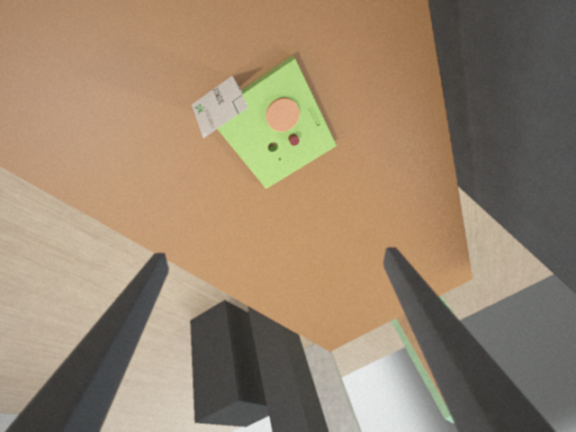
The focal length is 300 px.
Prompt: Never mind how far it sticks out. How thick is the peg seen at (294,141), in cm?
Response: 1.6 cm.

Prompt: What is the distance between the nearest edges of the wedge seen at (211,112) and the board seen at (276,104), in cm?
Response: 0.4 cm.

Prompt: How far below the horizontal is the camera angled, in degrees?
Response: 44 deg.

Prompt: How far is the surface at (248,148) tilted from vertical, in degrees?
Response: 90 deg.

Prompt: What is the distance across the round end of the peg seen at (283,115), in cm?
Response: 4.9 cm.

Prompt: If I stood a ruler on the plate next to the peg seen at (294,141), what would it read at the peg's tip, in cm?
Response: 1.1 cm.

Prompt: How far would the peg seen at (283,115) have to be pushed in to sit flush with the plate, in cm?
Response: 0.6 cm.

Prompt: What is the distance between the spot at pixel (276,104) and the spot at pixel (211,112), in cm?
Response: 9.2 cm.

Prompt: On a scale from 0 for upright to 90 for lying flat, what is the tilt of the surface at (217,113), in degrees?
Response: 14 deg.

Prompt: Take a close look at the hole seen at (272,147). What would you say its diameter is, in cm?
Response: 1.8 cm.

